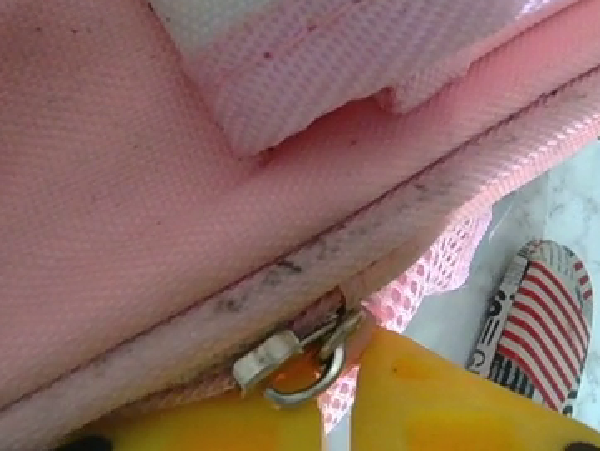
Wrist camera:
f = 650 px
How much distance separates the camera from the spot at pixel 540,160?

72 millimetres

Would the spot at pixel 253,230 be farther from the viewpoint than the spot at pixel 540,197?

Nope

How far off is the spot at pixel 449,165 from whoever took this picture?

69 millimetres

